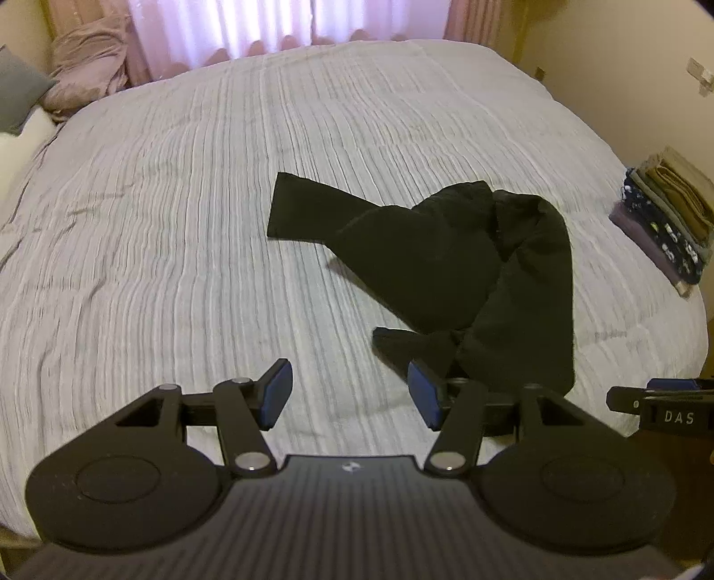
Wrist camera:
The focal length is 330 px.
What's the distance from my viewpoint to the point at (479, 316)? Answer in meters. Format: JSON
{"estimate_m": 0.425}
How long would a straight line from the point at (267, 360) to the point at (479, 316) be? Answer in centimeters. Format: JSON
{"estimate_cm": 30.4}
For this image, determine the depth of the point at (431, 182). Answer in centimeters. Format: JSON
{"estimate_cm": 69.0}
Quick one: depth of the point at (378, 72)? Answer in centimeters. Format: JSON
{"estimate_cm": 98.6}
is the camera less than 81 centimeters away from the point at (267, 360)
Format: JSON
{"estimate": true}
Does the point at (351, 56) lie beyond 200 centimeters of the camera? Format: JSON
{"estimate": false}
